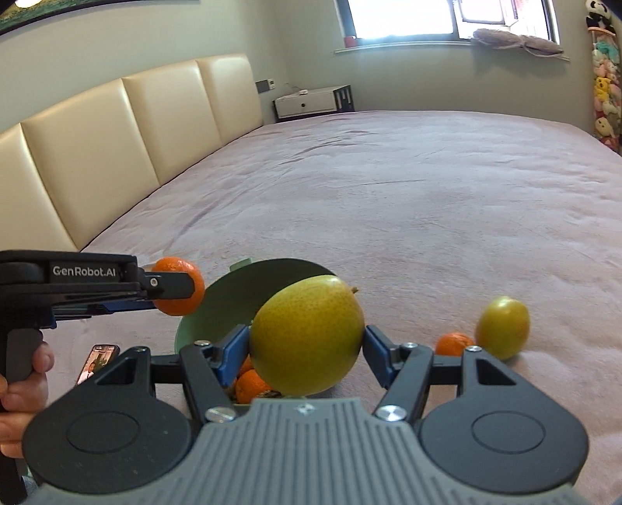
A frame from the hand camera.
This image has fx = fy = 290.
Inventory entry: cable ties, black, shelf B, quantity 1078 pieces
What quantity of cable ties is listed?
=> 1078 pieces
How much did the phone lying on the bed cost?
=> Can't tell from the photo.
Work out how far point (308, 53) is from the camera's viewpoint. No need to be exact. Reply in plain English.
=> Point (308, 53) sits about 1921mm away.
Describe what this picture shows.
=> A gripper holds a large yellow fruit over a green bowl on a bed, while another gripper at the left holds an orange fruit.
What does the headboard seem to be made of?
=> It seems to be made of padded leather or imitation leather.
